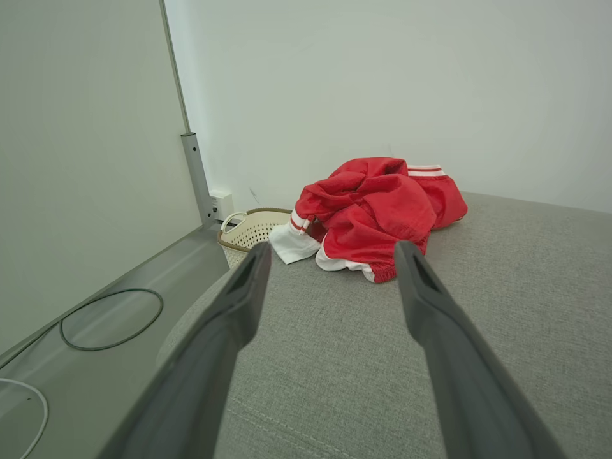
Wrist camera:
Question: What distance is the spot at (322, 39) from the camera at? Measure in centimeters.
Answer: about 68.1cm

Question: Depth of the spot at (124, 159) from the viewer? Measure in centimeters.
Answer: about 76.8cm

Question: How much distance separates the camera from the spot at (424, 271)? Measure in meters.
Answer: about 0.087m

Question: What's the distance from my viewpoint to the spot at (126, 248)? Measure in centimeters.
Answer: about 81.5cm

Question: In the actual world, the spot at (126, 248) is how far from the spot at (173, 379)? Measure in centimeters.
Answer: about 86.6cm

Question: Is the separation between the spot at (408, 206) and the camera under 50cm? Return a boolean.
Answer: true

